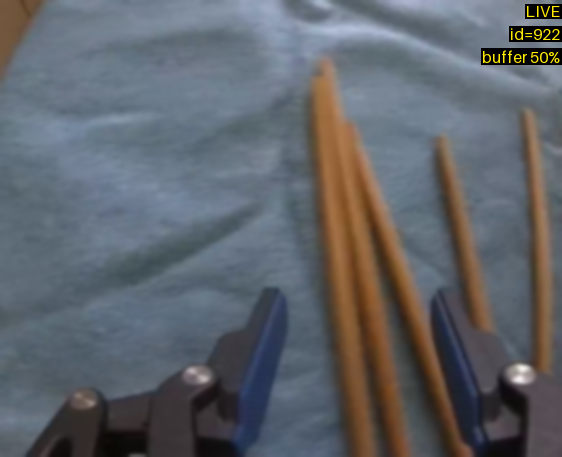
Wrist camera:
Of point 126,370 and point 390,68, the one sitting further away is point 390,68.
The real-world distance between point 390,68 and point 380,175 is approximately 58 mm.
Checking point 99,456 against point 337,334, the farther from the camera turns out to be point 337,334.
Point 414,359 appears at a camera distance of 149 mm.
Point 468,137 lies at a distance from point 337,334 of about 114 mm.
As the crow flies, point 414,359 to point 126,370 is 113 mm.
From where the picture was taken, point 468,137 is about 176 mm away.
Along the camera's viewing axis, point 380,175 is 165 mm out.
